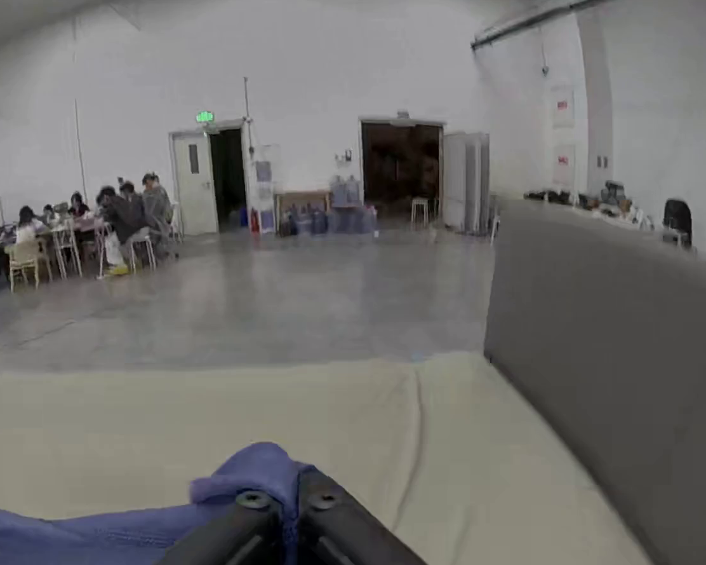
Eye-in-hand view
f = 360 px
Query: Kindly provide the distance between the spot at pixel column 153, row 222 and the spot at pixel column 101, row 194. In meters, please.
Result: 0.81
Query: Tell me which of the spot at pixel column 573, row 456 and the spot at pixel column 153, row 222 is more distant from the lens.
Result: spot at pixel column 153, row 222
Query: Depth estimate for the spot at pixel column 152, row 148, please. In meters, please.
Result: 5.76
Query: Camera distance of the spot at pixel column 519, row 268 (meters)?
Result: 0.93
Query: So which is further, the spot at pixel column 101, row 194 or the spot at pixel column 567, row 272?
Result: spot at pixel column 101, row 194
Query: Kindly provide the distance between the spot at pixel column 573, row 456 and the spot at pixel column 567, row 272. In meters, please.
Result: 0.41
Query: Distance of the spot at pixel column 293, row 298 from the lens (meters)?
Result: 3.24
